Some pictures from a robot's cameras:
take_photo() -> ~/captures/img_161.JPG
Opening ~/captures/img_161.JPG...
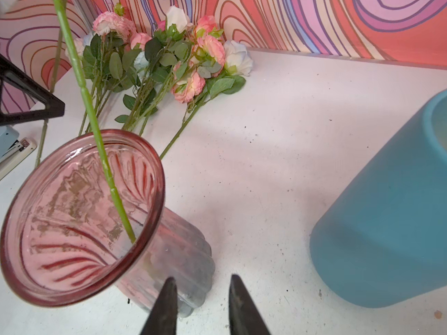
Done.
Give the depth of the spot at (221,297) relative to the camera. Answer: About 29.1cm.
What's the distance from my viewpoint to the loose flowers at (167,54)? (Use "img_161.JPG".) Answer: About 46.4cm.
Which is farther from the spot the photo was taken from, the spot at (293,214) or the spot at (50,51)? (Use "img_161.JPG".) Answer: The spot at (50,51).
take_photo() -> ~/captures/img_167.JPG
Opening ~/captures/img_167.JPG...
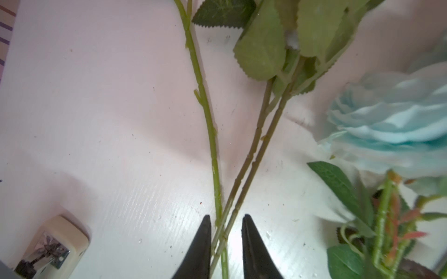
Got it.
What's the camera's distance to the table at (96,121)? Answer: About 13.1cm.
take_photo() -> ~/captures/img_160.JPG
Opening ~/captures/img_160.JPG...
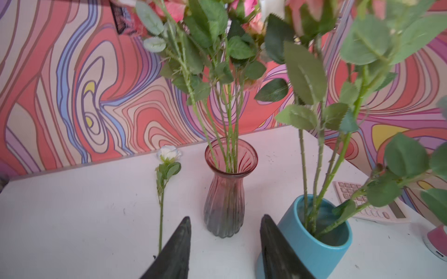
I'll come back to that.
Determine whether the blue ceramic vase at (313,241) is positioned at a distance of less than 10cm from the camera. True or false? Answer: False.
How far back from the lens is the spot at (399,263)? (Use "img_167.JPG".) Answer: About 10.9cm.
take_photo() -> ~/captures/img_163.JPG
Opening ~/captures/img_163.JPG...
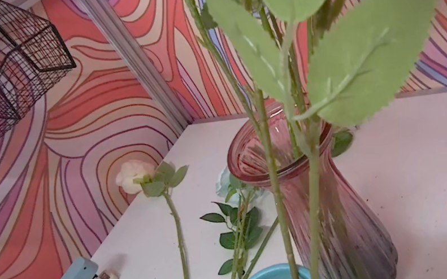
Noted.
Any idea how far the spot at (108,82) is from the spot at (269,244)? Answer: About 53.5cm.
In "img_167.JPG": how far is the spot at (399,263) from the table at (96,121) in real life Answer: About 25.0cm.
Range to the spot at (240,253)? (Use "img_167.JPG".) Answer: About 13.3cm.
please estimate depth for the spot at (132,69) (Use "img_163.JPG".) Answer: About 94.2cm.
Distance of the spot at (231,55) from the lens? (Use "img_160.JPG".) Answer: About 25.9cm.
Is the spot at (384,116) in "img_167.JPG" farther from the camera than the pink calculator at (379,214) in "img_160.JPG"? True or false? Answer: False.
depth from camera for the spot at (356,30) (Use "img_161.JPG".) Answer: About 48.0cm.
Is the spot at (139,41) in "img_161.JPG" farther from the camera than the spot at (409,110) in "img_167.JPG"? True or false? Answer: True.
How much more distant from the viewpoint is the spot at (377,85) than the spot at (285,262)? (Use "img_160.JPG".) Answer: About 9.0cm.
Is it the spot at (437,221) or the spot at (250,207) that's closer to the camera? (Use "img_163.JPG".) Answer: The spot at (437,221).
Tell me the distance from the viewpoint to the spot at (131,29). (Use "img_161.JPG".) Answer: About 55.1cm.
